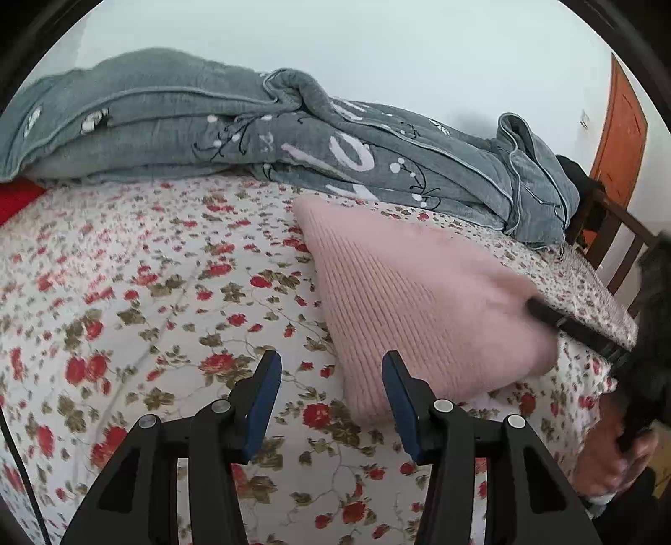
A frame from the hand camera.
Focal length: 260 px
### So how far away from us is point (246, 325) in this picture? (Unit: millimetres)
Maybe 181 mm.

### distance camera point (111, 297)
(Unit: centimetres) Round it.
Roughly 16 cm.

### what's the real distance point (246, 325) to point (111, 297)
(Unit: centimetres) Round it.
Approximately 13 cm.

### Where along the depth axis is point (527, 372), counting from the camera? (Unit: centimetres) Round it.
Approximately 14 cm.

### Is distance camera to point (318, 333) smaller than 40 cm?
Yes.

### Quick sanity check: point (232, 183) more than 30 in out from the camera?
No.

